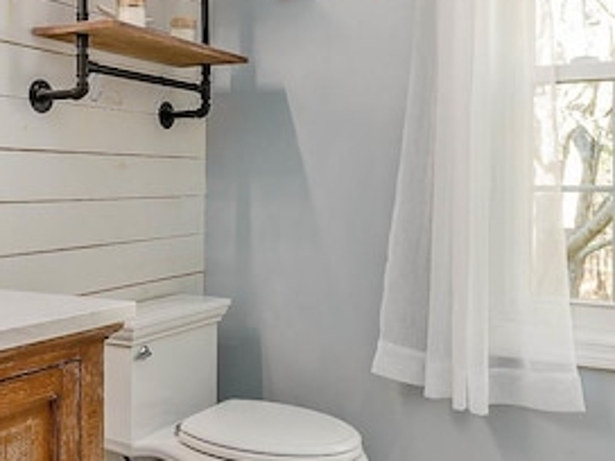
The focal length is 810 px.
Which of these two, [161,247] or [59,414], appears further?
[161,247]

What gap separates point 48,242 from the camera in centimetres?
195

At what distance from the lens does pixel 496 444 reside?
223 centimetres

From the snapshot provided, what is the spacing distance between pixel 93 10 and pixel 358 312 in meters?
1.12

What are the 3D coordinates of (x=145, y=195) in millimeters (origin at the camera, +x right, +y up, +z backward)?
(-470, 102, -2311)

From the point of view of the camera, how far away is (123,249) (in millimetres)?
2227

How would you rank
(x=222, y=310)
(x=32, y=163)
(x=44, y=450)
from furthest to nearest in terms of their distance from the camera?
(x=222, y=310), (x=32, y=163), (x=44, y=450)

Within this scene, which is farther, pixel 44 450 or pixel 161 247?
pixel 161 247

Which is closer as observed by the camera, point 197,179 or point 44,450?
point 44,450

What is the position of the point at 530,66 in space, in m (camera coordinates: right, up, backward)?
(0.54, 0.41, -2.03)

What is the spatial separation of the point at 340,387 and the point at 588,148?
961mm

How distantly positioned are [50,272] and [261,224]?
0.74 metres

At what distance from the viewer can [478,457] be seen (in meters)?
2.25

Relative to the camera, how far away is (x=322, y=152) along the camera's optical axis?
240 cm

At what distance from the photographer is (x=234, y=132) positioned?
8.30 ft

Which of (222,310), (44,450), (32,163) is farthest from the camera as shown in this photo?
(222,310)

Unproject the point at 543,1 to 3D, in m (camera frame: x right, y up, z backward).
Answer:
(0.58, 0.57, -2.02)

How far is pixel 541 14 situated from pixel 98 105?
1146 millimetres

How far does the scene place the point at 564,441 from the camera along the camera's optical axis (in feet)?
7.07

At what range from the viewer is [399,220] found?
2.20 m

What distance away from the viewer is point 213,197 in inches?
102

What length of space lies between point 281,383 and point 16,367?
1.41 meters

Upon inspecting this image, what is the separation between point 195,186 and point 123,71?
2.00 feet
